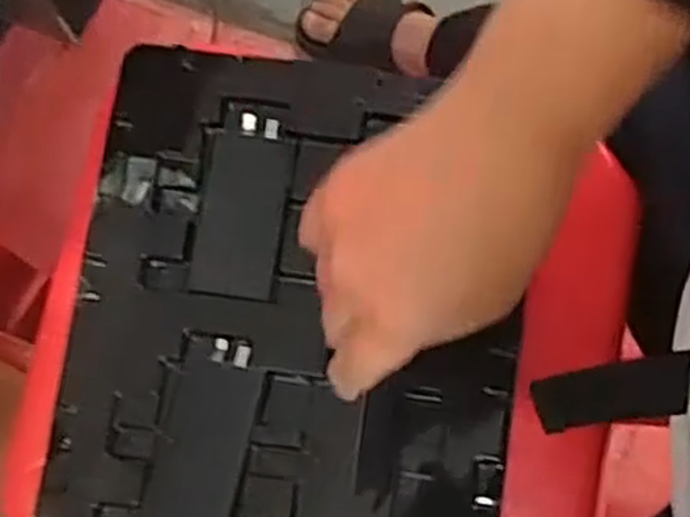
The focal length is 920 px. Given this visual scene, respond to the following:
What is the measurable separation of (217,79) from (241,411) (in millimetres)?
176

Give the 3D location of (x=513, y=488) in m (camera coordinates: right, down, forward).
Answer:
(0.085, 0.116, 0.450)

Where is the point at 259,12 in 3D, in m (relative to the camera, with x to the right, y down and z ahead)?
(-0.094, -0.278, 1.088)

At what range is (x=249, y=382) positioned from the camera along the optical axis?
1.505 ft

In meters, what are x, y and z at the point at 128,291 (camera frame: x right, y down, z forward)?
(-0.107, 0.018, 0.472)

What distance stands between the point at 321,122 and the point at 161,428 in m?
0.177

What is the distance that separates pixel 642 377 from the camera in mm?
351

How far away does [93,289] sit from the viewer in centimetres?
47.3

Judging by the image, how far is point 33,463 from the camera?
1.536 ft

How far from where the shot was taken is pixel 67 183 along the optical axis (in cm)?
99.2

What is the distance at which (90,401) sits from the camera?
0.460 metres

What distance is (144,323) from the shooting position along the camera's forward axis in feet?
1.540

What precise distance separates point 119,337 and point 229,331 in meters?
0.055

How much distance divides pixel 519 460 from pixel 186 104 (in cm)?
25.5

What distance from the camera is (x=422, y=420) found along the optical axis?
456mm

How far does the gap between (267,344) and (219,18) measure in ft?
2.300

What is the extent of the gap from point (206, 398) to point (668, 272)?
0.847ft

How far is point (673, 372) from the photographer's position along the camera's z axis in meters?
0.338
